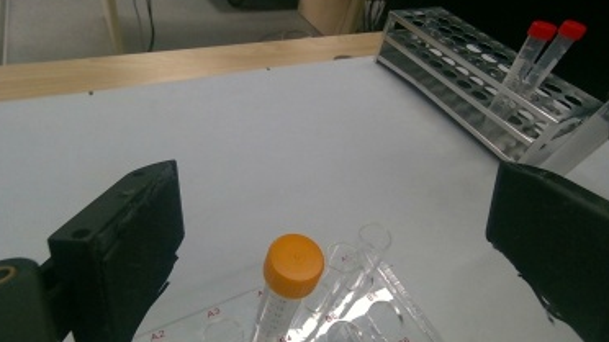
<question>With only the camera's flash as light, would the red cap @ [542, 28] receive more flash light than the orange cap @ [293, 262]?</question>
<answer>no</answer>
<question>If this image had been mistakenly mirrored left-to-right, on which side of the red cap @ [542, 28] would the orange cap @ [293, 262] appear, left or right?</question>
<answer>right</answer>
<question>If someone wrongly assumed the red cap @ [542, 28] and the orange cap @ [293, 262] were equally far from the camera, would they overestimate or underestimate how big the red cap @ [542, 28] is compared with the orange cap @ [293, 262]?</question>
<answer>underestimate</answer>
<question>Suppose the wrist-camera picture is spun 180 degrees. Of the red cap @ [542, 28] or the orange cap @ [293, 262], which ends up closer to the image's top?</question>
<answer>the orange cap</answer>
